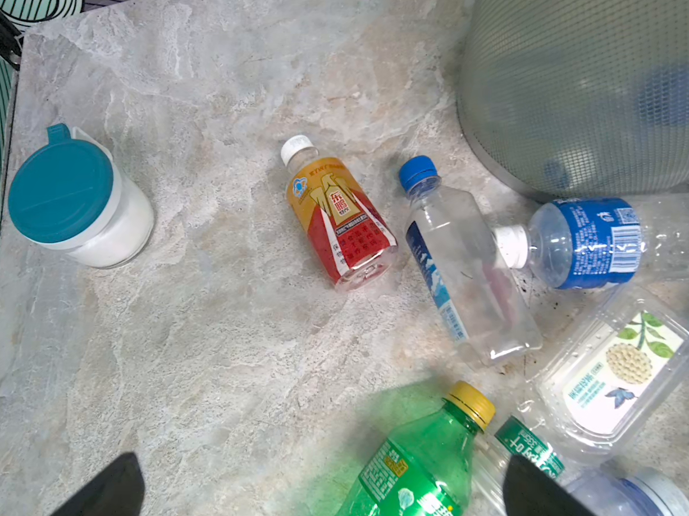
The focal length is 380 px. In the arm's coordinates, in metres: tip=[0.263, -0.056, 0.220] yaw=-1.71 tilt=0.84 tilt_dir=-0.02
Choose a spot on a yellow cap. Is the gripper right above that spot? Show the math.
Yellow cap: pixel (466, 397)
Spot straight below the gripper: (354, 428)
Error right in the image ≈ 0.077 m
Error up in the image ≈ 0.020 m
Image right, in the arm's axes = (cos(yaw), sin(yaw)) = (cos(-1.71), sin(-1.71)) = (-0.139, -0.990)
Image up, in the arm's axes = (-sin(yaw), cos(yaw)) = (0.990, -0.139)
Move = error right × image right + error up × image up = 0.077 × (-0.139, -0.990) + 0.020 × (0.990, -0.139) = (0.009, -0.079) m
New position = tip + move = (0.263, -0.056) + (0.009, -0.079) = (0.272, -0.135) m
Length of the move = √(0.009² + (-0.079)²) = 0.080 m
Lined up (within 0.02 m)? 0.080 ≥ 0.02, so no
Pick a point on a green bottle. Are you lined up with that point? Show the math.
Green bottle: pixel (406, 502)
Spot straight below the gripper: (354, 428)
Error right in the image ≈ 0.032 m
Error up in the image ≈ -0.035 m
Image right, in the arm's axes = (cos(yaw), sin(yaw)) = (cos(-1.71), sin(-1.71)) = (-0.139, -0.990)
Image up, in the arm's axes = (-sin(yaw), cos(yaw)) = (0.990, -0.139)
Move = error right × image right + error up × image up = 0.032 × (-0.139, -0.990) + (-0.035) × (0.990, -0.139) = (-0.039, -0.027) m
New position = tip + move = (0.263, -0.056) + (-0.039, -0.027) = (0.224, -0.083) m
Length of the move = √((-0.039)² + (-0.027)²) = 0.047 m
Lined up (within 0.02 m)? 0.047 ≥ 0.02, so no
